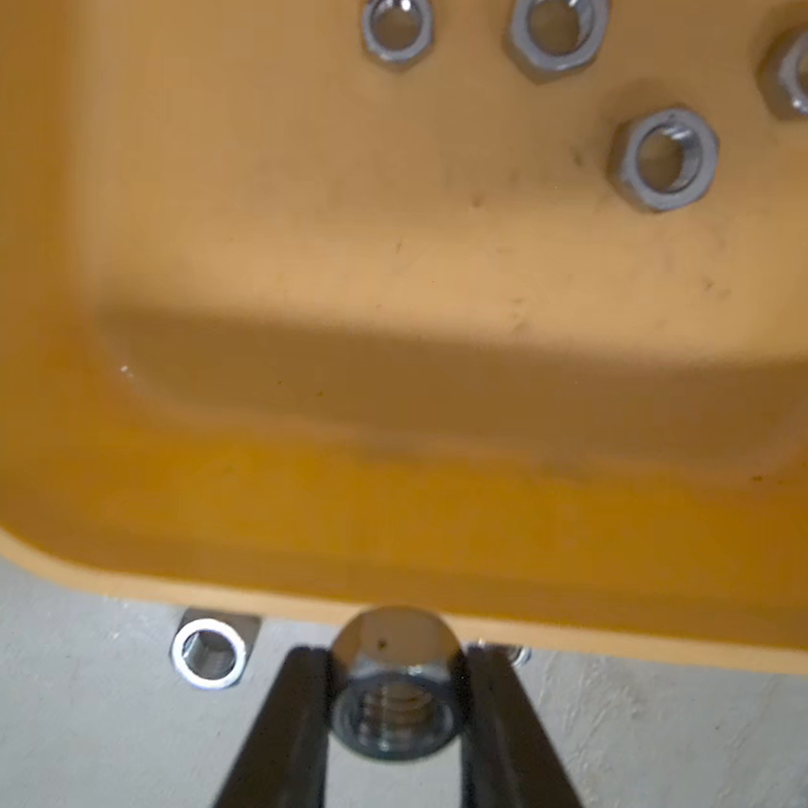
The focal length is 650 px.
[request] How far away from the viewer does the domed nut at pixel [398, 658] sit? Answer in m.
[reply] Approximately 0.086 metres
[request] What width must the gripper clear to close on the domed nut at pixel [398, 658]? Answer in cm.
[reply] Approximately 1.7 centimetres
